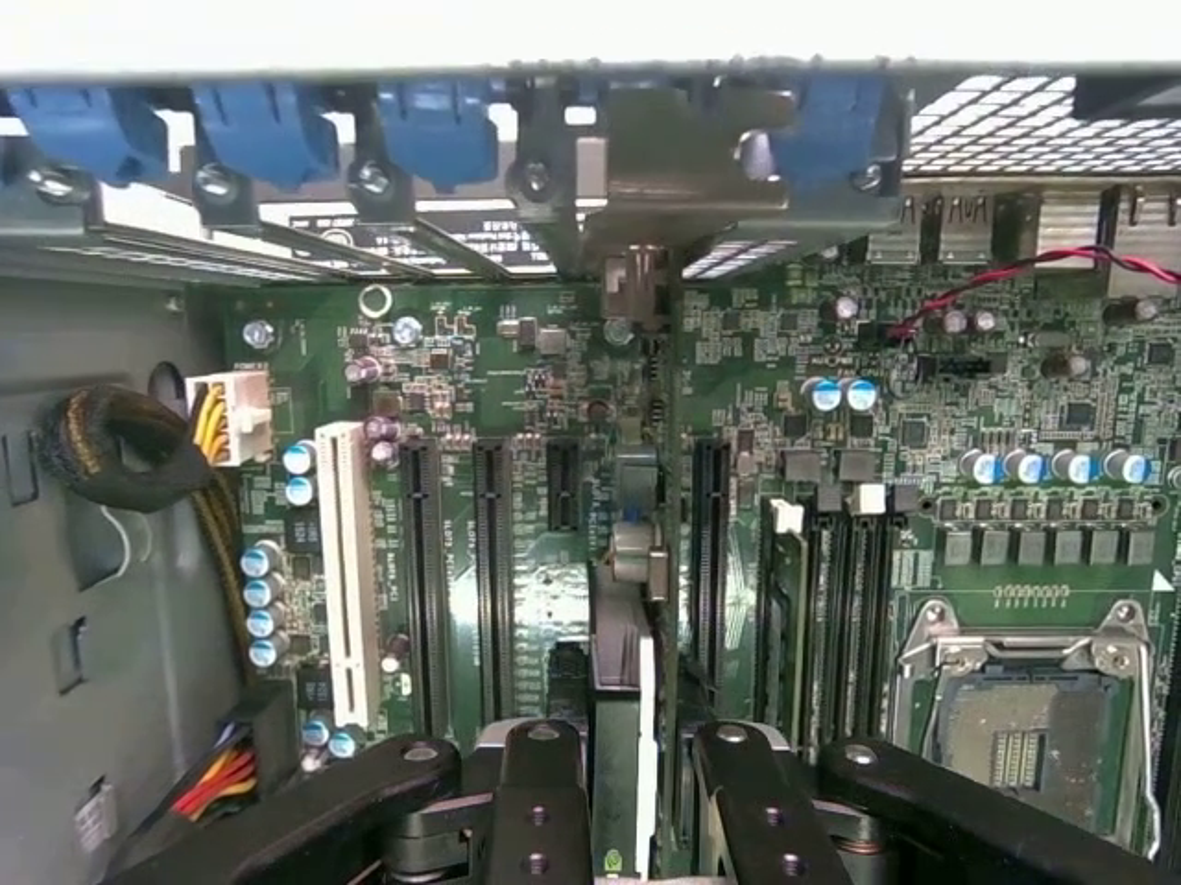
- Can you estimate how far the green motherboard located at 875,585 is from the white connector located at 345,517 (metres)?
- 0.150 metres
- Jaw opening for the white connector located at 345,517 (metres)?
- 0.013 metres
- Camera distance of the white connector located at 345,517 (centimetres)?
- 19.7 centimetres
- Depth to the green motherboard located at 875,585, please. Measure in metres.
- 0.207 metres
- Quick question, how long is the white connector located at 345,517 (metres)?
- 0.086 metres
